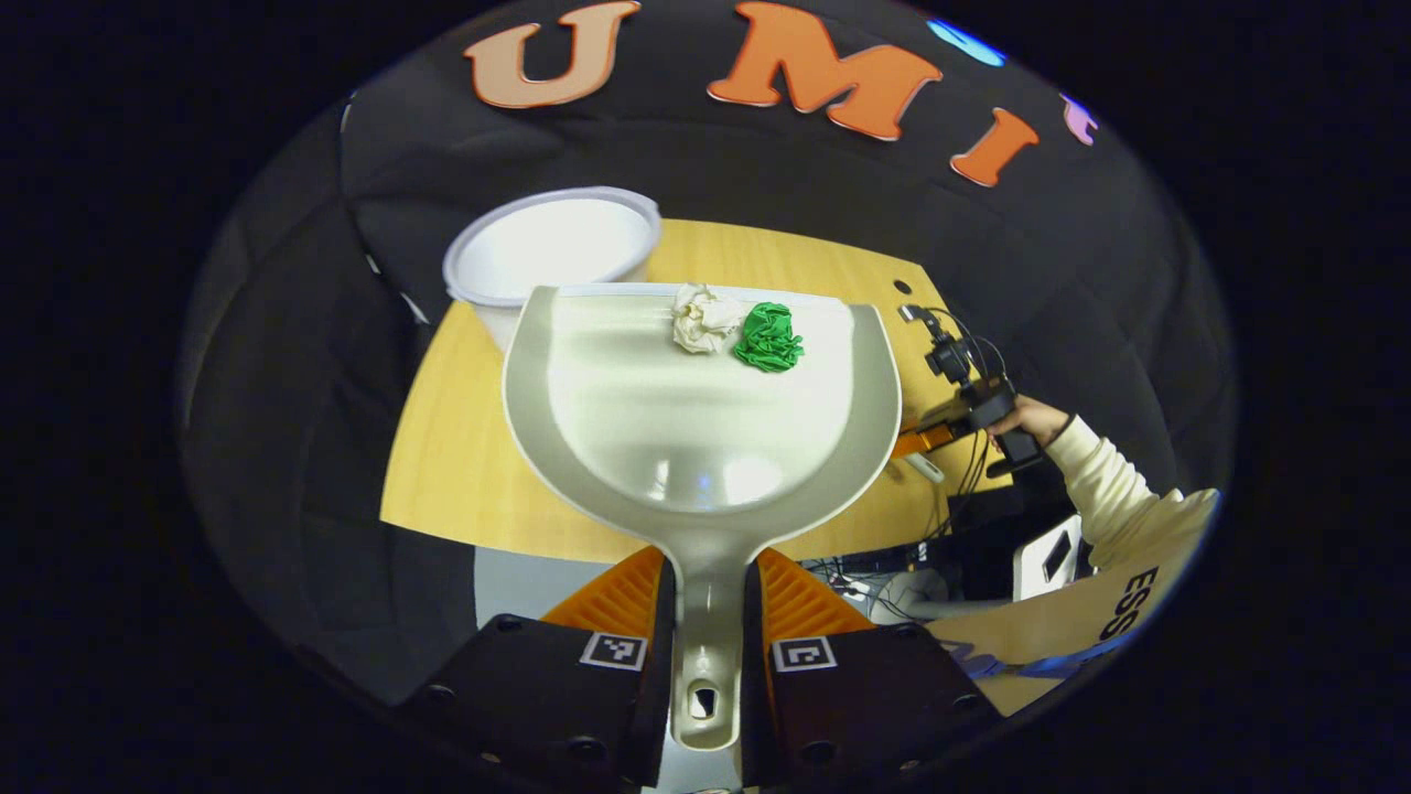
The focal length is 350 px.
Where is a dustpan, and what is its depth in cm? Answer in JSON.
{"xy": [706, 419], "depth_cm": 16.5}
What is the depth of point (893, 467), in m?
0.47
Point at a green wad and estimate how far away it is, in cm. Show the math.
Position in the image: (769, 338)
Edge pixels: (741, 325), (804, 351)
Size in the image = √((804 - 741)² + (351 - 325)²) = 68 px
Real size ≈ 3.5 cm
Depth = focal length × real size / size in the image = 350 × 3.5 / 68 = 18.0 cm
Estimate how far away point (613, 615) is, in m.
0.08
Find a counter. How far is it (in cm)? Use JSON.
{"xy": [463, 485], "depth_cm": 37.1}
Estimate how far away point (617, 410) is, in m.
0.16
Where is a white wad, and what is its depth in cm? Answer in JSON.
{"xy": [703, 318], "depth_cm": 16.0}
